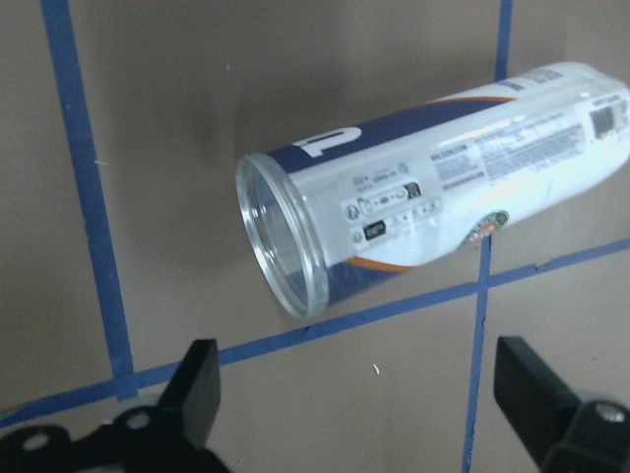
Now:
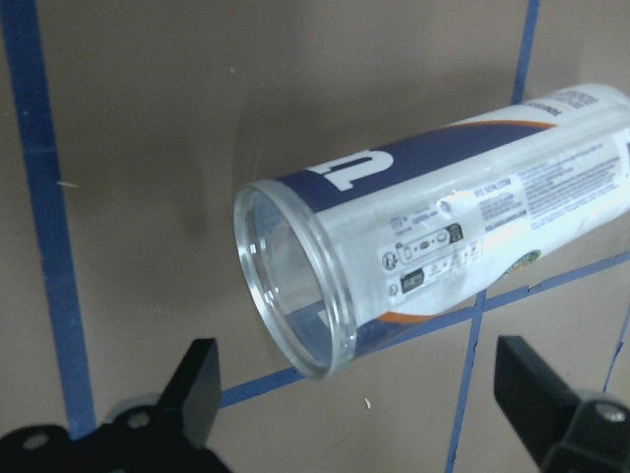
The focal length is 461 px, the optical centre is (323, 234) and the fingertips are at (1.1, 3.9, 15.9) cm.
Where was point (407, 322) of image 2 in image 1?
[376, 269]
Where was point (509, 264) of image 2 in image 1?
[473, 222]
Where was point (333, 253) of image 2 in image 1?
[303, 207]
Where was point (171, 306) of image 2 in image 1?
[191, 267]
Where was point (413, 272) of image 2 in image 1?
[375, 223]
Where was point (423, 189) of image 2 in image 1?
[383, 154]
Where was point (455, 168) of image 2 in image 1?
[414, 136]
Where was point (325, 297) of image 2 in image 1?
[297, 244]
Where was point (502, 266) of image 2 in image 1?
[466, 224]
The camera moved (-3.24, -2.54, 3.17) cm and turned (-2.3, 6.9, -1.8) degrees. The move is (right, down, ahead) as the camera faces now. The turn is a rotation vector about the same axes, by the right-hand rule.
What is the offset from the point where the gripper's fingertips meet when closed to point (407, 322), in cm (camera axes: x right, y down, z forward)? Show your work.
Same point in image 1: (376, 269)
Lens distortion: small
Without the rotation = (376, 269) rotated by (2.3, -6.9, 1.8) degrees = (319, 251)
Parallax in x = 319 - 407 = -88 px
Pixels from centre = 319 - 323 = -4 px
Depth = (focal length * move right - pixels from centre * move ahead) / parallax = (461 * (-3.24) - (-4) * 3.17) / (-88) = (-1493.64 - (-12.68)) / (-88) = -1480.96 / (-88) = 16.8 cm
Right of the camera = (x - centre x) * depth / focal length = (407 - 323) * 16.8 / 461 = 3.1 cm
Down from the camera = (y - centre y) * depth / focal length = (322 - 234) * 16.8 / 461 = 3.2 cm
Offset = (right, down, depth) - fingertips = (3.1, 3.2, 16.8) - (1.1, 3.9, 15.9) = (2.0, -0.7, 0.9) cm
Between the fingers? maybe
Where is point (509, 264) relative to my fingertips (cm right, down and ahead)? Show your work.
Same point in image 1: (473, 222)
Lens distortion: small
Without the rotation = (473, 222) rotated by (2.3, -6.9, 1.8) degrees = (414, 208)
Parallax in x = 414 - 509 = -95 px
Pixels from centre = 414 - 323 = 91 px
Depth = (focal length * move right - pixels from centre * move ahead) / parallax = (461 * (-3.24) - 91 * 3.17) / (-95) = (-1493.64 - 288.47) / (-95) = -1782.11 / (-95) = 18.8 cm
Right of the camera = (x - centre x) * depth / focal length = (509 - 323) * 18.8 / 461 = 7.6 cm
Down from the camera = (y - centre y) * depth / focal length = (264 - 234) * 18.8 / 461 = 1.2 cm
Offset = (right, down, depth) - fingertips = (7.6, 1.2, 18.8) - (1.1, 3.9, 15.9) = (6.5, -2.7, 2.9) cm
Between the fingers? no
